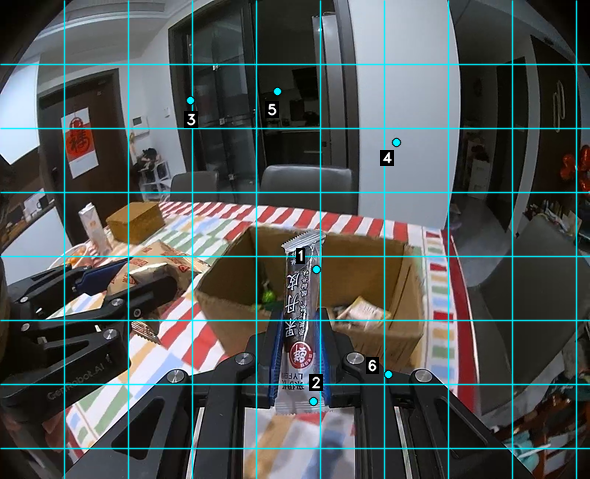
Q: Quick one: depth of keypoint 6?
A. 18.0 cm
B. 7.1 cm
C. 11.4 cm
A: B
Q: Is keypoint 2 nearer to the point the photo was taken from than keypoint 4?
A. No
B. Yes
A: B
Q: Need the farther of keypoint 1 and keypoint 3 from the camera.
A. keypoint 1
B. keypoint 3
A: B
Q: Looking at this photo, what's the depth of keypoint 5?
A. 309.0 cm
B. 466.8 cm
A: A
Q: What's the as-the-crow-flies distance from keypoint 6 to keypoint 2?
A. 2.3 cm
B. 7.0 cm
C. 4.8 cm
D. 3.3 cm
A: C
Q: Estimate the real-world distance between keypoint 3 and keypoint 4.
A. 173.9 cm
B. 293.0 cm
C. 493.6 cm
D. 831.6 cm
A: A
